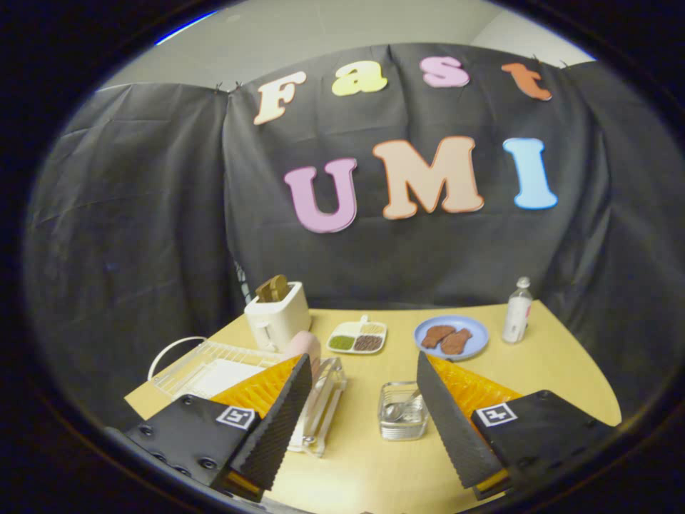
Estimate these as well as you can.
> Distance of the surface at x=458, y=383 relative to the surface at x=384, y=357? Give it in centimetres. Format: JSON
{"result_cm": 47.0}
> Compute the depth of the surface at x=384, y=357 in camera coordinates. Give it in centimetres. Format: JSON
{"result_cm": 51.1}
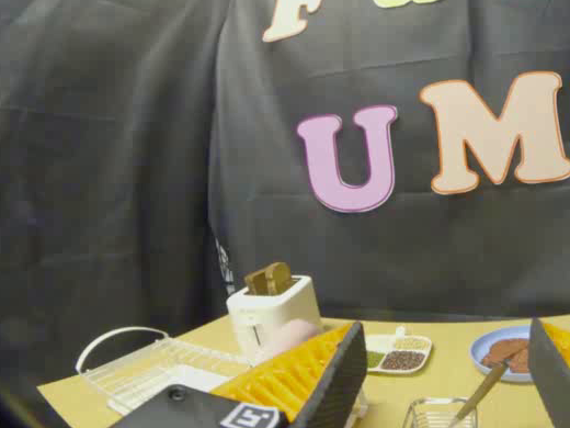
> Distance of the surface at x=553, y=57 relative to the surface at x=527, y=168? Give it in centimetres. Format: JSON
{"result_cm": 34.2}
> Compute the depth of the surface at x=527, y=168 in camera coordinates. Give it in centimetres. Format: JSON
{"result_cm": 67.7}
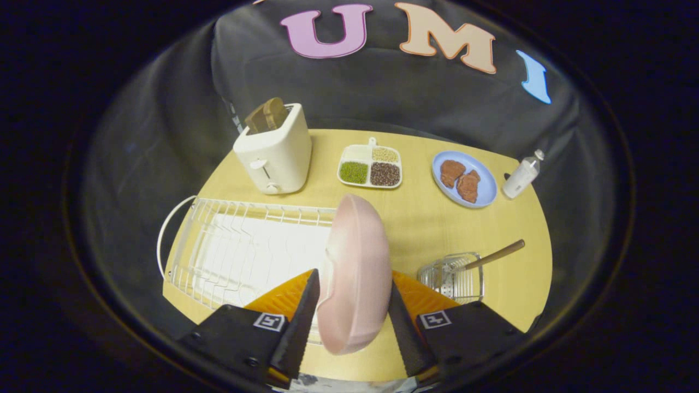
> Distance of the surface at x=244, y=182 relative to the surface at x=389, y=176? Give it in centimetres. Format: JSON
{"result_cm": 38.7}
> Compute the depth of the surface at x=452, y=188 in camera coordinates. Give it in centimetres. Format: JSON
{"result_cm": 38.7}
